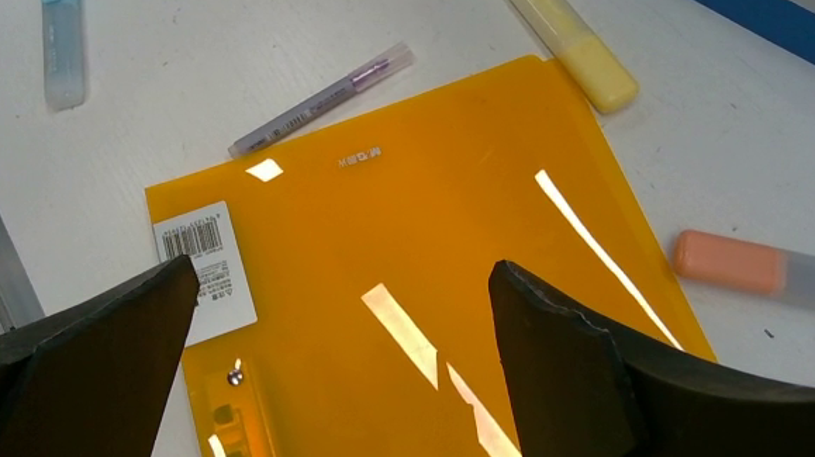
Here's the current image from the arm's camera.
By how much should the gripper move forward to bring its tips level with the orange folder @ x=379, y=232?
Approx. 0.095 metres.
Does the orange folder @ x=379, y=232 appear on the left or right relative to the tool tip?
Right.
